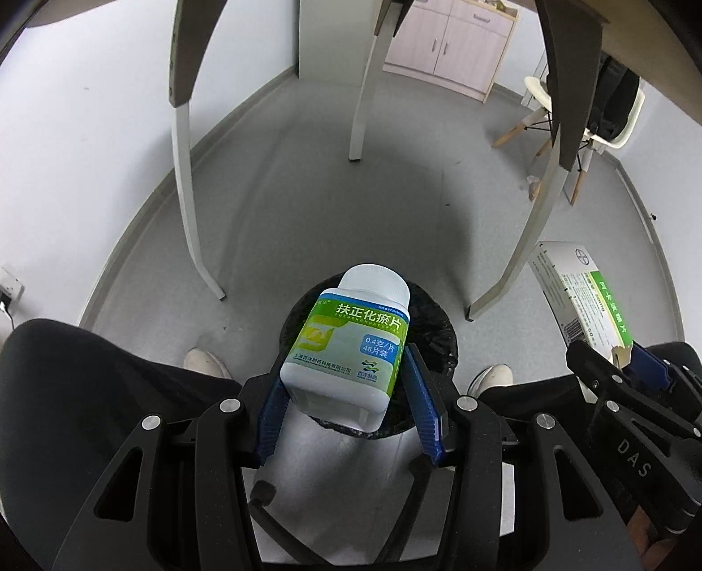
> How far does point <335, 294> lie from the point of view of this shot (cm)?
10.9 cm.
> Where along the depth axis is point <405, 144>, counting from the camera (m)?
1.024 m.
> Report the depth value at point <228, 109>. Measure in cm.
94.5 cm.
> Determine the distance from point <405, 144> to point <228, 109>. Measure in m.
0.787 m.
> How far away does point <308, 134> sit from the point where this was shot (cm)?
99.9 cm.
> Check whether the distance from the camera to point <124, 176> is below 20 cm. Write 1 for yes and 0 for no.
0
